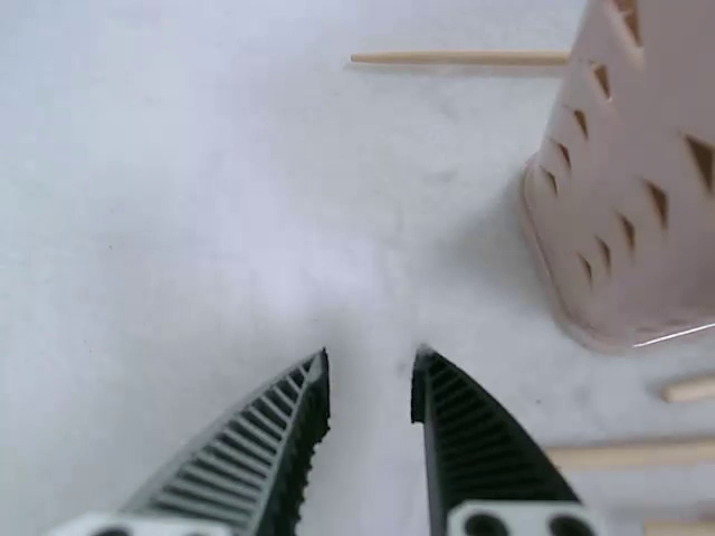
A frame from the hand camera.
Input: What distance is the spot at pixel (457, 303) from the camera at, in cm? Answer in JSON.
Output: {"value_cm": 17.7}
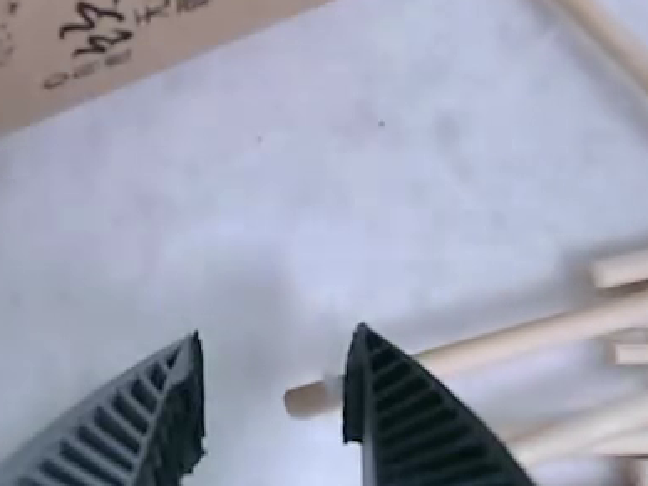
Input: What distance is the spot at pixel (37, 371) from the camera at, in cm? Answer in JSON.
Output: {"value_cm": 12.4}
